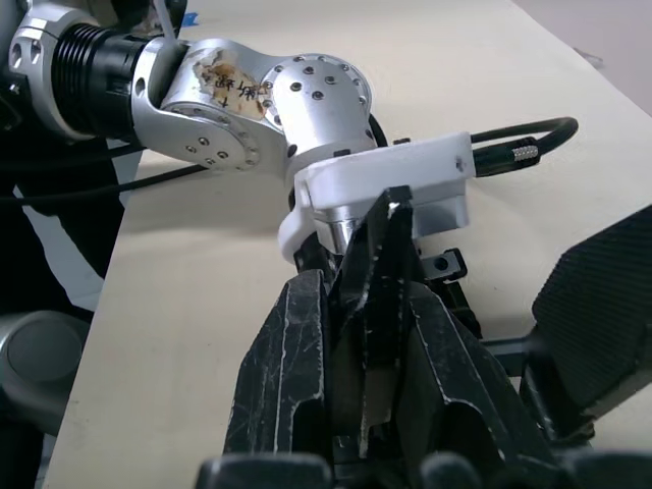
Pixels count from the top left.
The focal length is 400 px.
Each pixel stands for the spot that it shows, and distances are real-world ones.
the point at 297,259 ↔ the point at 39,30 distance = 6.3 inches
viewer distance to the point at 154,132 = 7.5 inches
farthest of the point at 39,30 and the point at 548,367 = the point at 39,30
range to the point at 82,443 = 6.5 inches
nearest pick (the point at 297,259, the point at 208,218) = the point at 297,259
camera depth of the point at 254,150 = 7.7 inches
